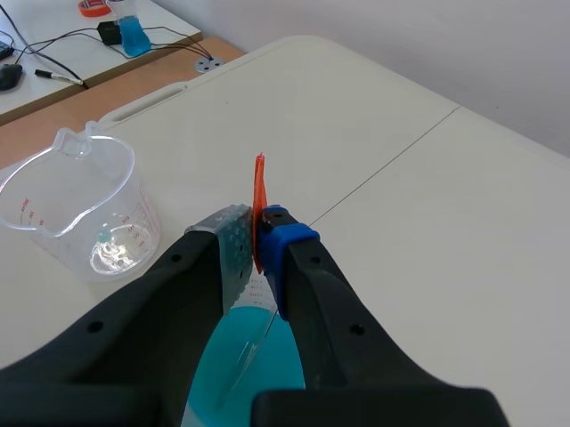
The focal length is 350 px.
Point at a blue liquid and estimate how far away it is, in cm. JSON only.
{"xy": [135, 42], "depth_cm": 87.5}
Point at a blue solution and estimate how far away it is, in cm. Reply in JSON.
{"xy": [273, 368], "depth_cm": 22.1}
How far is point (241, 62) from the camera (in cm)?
47.4
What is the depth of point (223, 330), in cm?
22.6
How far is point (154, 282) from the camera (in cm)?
7.8
